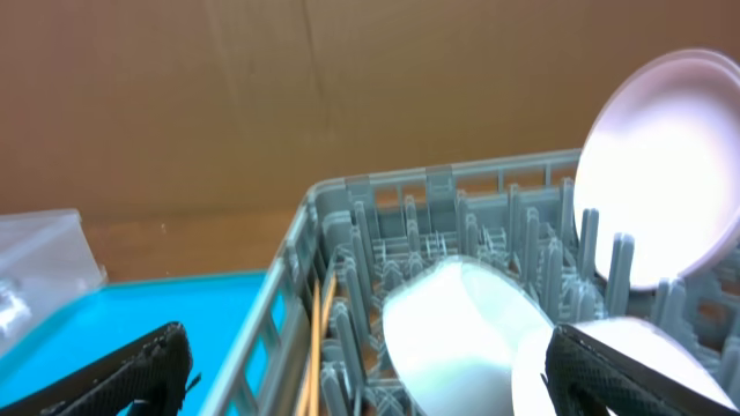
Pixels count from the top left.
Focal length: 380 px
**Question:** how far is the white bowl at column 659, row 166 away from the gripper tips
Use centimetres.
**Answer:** 33.1

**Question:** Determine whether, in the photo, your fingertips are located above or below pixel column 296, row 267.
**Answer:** below

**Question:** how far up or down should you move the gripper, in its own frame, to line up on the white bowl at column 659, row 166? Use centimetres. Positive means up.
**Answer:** -2.7

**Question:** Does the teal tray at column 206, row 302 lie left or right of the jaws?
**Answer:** left

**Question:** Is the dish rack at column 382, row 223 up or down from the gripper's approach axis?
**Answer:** down

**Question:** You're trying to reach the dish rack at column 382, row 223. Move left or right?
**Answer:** right

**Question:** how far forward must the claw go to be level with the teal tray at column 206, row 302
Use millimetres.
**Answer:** 276

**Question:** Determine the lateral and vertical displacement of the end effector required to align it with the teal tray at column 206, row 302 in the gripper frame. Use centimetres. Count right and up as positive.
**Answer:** [-18.8, -21.0]

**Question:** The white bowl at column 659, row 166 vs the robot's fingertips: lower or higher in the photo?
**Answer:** higher

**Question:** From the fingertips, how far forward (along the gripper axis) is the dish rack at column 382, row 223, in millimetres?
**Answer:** 337

